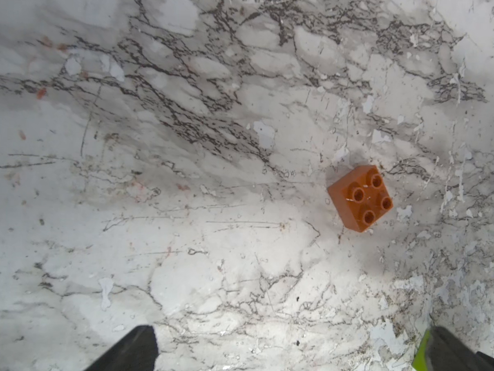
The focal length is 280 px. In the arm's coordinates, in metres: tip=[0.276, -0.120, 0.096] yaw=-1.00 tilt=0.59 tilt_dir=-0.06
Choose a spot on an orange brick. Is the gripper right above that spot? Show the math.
Orange brick: at (361, 200)
Going straight down, the gripper lands at: (237, 266)
Offset right in the image ≈ 0.075 m
Offset up in the image ≈ 0.039 m
Image right, in the arm's axes = (cos(yaw), sin(yaw)) = (cos(-1.00), sin(-1.00)) = (0.540, -0.841)
Image up, in the arm's axes = (-sin(yaw), cos(yaw)) = (0.841, 0.540)
Move = offset right × image right + offset up × image up = 0.075 × (0.540, -0.841) + 0.039 × (0.841, 0.540) = (0.073, -0.042) m
Target = tip + move = (0.276, -0.120) + (0.073, -0.042) = (0.349, -0.162) m
Length of the move = √(0.073² + (-0.042)²) = 0.084 m
Lined up (within 0.02 m)? 0.084 ≥ 0.02, so no
